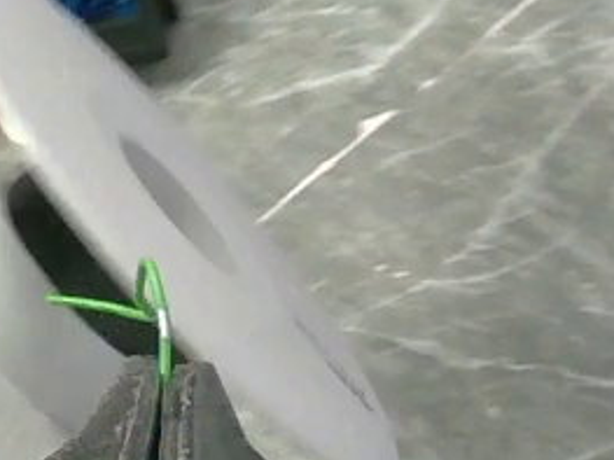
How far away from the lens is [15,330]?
0.27 metres

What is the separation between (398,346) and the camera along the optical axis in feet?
1.58

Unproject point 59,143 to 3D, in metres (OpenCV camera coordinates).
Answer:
(-0.056, -0.019, 0.223)

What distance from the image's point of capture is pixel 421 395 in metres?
0.47

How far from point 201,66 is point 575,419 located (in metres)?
0.31

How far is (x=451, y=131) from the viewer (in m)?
0.55

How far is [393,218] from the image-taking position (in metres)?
0.52

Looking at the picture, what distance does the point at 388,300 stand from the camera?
498 mm

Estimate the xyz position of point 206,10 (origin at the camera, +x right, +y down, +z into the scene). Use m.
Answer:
(-0.065, -0.139, 0.641)

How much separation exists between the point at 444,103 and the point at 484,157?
0.04 m

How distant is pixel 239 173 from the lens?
56.3cm

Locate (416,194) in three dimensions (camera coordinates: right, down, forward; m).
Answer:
(0.055, -0.018, 0.528)

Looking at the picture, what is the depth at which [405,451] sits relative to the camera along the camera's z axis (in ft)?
1.49

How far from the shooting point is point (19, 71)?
0.769ft
